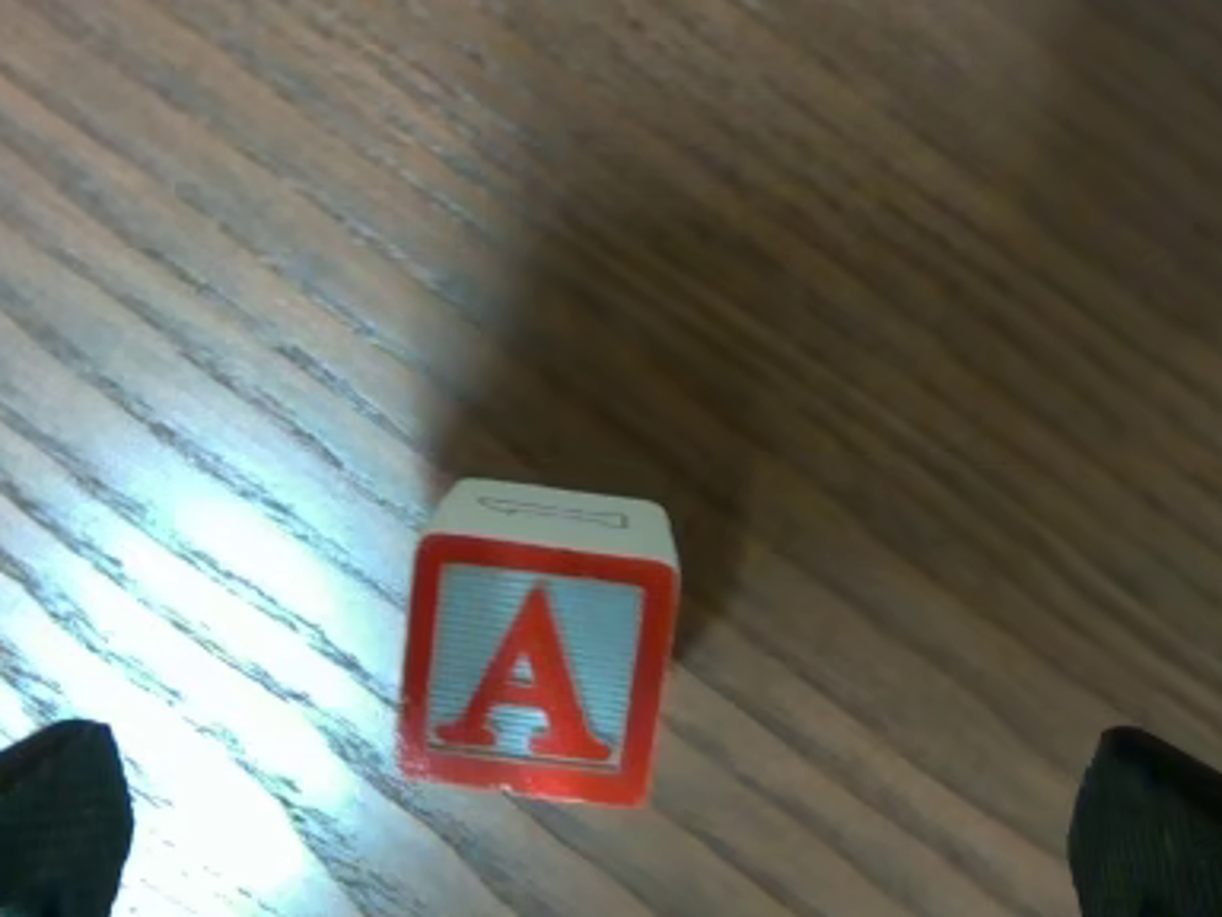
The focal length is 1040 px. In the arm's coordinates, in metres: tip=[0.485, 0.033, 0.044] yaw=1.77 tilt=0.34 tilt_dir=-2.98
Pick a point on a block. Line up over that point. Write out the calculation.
Block: at (542, 568)
Where the gripper would land: (578, 694)
Error right in the image ≈ -0.004 m
Error up in the image ≈ 0.014 m
Image right, in the arm's axes = (cos(yaw), sin(yaw)) = (cos(1.77), sin(1.77)) = (-0.198, 0.980)
Image up, in the arm's axes = (-sin(yaw), cos(yaw)) = (-0.980, -0.198)
Move = error right × image right + error up × image up = -0.004 × (-0.198, 0.980) + 0.014 × (-0.980, -0.198) = (-0.013, -0.007) m
Target = tip + move = (0.485, 0.033) + (-0.013, -0.007) = (0.472, 0.026) m
Length of the move = √((-0.013)² + (-0.007)²) = 0.015 m
Lined up to begin with (within 0.02 m)? 0.015 < 0.02, so yes
